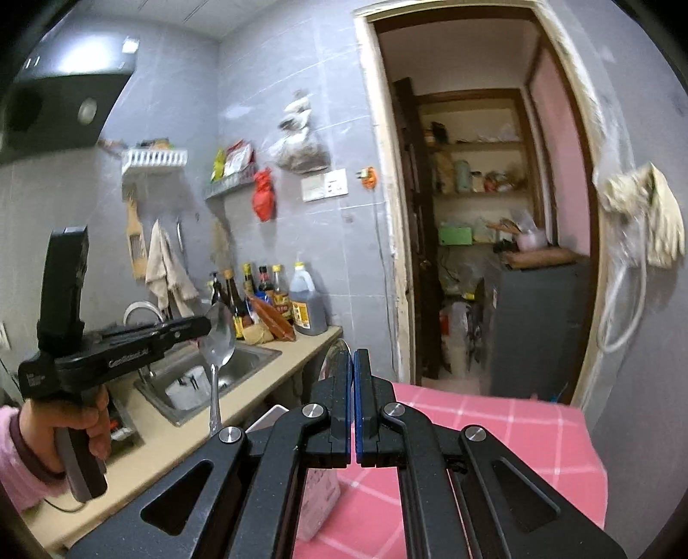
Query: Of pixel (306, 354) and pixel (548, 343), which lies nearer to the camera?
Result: pixel (306, 354)
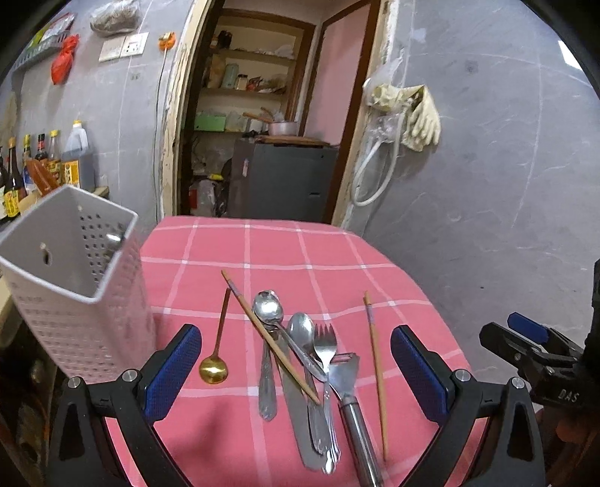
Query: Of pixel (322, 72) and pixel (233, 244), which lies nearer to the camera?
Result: pixel (233, 244)
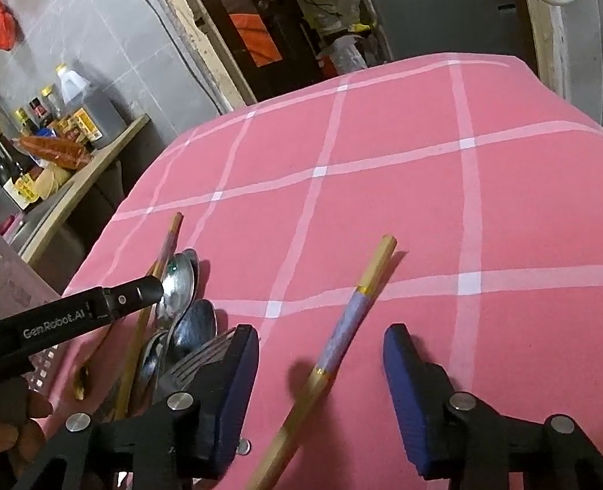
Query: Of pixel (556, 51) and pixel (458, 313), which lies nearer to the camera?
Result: pixel (458, 313)
